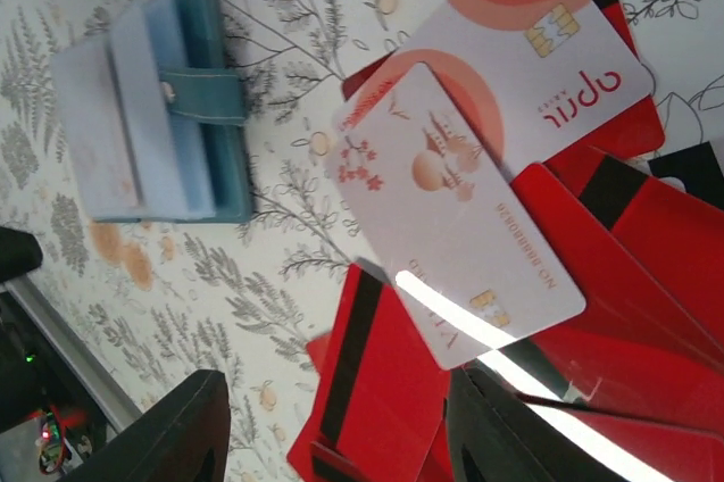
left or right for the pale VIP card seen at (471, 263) right
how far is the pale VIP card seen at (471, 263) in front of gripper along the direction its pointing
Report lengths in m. 0.059 m
